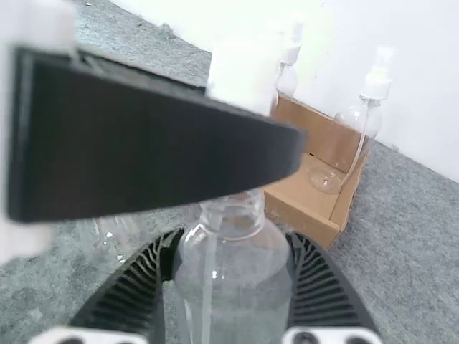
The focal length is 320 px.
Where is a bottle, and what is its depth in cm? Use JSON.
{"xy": [354, 128], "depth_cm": 30.8}
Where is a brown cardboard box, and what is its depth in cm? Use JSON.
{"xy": [324, 220], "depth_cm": 23.9}
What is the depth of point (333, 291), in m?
0.090
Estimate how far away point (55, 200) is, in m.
0.053
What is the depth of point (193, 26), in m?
0.534
